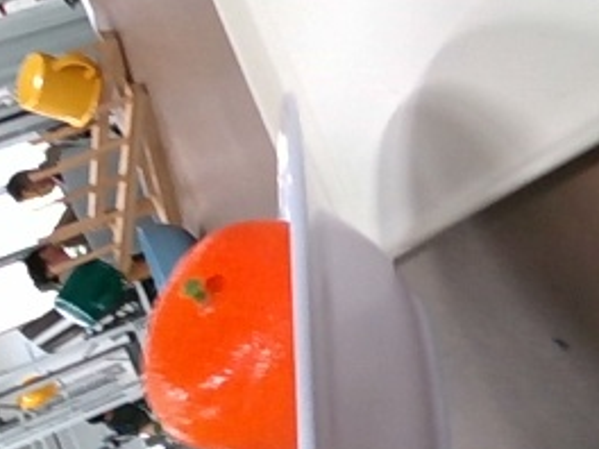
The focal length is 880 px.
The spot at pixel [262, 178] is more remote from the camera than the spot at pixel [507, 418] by 25.6 centimetres.
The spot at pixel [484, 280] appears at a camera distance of 28.5 centimetres.
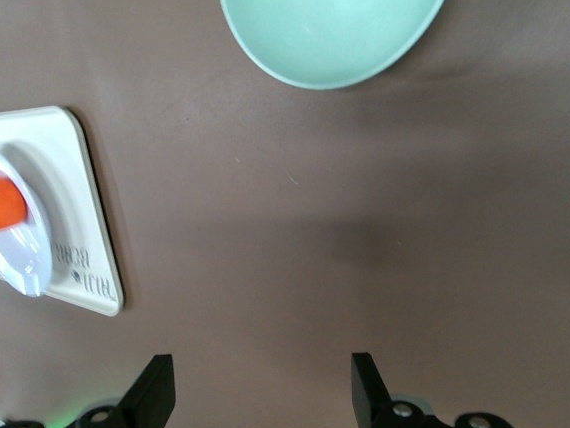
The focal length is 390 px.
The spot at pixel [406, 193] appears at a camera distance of 26.8 centimetres.
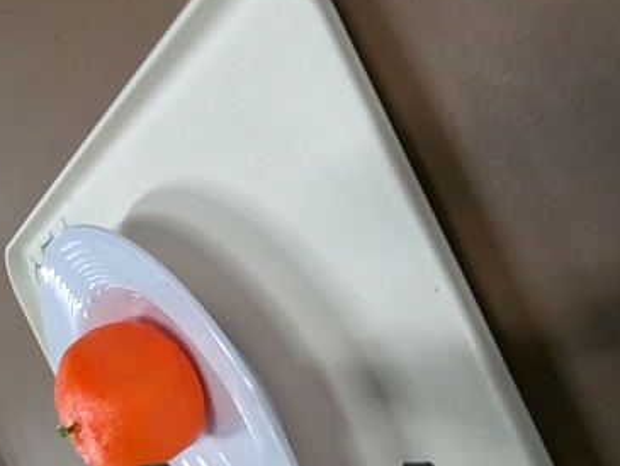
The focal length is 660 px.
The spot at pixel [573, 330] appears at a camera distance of 17.2 centimetres.
